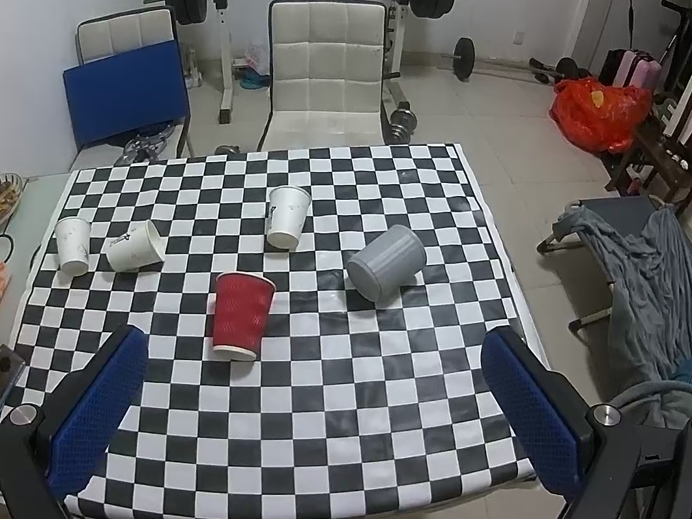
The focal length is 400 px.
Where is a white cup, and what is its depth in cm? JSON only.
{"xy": [289, 202], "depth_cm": 69.6}
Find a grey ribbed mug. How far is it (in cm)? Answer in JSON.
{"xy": [394, 258], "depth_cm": 60.6}
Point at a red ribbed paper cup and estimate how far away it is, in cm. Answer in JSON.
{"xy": [242, 295], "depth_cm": 55.7}
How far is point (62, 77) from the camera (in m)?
1.23
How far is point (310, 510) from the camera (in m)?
0.42
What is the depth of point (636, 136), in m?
1.60
